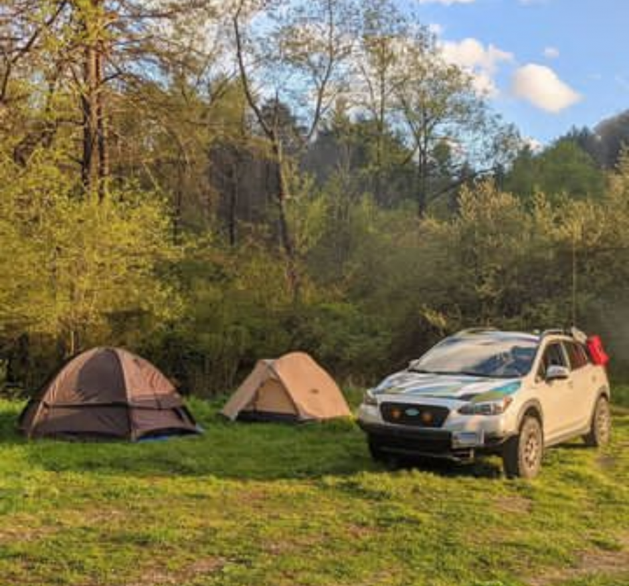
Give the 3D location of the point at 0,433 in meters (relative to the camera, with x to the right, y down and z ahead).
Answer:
(-4.36, 1.95, 10.73)

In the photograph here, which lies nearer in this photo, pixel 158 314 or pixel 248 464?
pixel 248 464

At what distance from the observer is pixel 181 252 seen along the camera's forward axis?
16.9 m

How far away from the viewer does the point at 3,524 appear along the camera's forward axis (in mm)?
6414

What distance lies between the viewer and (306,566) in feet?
17.7

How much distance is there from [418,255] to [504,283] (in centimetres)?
276

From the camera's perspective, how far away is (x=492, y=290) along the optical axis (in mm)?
17906

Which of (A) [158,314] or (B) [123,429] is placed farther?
(A) [158,314]

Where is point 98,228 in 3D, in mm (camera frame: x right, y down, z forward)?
(-4146, -1237, 14820)

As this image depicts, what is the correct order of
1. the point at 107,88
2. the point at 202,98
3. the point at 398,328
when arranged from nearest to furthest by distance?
the point at 107,88 → the point at 398,328 → the point at 202,98

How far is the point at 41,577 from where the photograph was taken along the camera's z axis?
508 cm

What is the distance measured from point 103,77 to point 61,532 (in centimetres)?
1310

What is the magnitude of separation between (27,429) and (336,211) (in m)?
21.3

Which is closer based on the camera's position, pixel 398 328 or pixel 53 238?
pixel 53 238

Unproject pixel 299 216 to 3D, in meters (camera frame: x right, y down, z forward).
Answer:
(-0.54, -2.73, 27.61)

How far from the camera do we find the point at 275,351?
21.6m

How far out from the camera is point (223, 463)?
925cm

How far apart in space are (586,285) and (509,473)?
1039cm

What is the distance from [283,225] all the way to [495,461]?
18.4 m

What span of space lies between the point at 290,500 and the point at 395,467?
1.88 metres

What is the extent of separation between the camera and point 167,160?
68.2 feet

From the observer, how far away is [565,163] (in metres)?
40.3

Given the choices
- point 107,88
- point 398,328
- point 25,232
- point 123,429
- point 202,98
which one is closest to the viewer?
point 123,429
